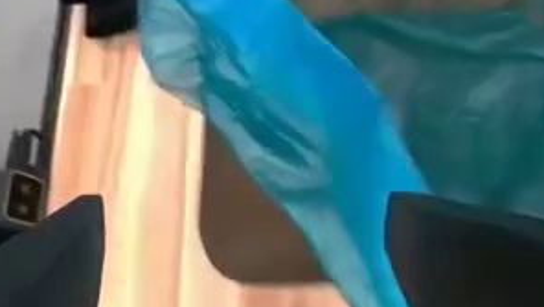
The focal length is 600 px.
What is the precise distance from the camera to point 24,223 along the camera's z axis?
49.7 centimetres

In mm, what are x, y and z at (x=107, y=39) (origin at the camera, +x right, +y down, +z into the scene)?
(-163, -112, 563)

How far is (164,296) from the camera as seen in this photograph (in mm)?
471

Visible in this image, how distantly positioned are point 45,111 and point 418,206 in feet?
1.732

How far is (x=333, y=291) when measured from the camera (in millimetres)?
435

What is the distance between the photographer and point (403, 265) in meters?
0.102

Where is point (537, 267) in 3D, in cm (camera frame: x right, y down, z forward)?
(3.0, 1.3, 7.5)

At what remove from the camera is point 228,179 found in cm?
48.0

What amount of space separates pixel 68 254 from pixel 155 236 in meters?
0.413

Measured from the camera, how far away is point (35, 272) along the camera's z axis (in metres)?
0.074

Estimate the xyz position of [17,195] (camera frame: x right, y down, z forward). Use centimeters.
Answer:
(-22.1, 3.7, 49.3)

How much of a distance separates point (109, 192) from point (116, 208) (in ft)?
0.059

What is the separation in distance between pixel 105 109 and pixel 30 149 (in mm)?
81

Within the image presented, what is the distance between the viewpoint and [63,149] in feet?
1.777

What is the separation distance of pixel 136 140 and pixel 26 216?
0.383ft

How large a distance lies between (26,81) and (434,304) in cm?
166.8

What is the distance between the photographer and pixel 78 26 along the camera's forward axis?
0.579 meters

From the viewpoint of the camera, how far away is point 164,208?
49.2 cm
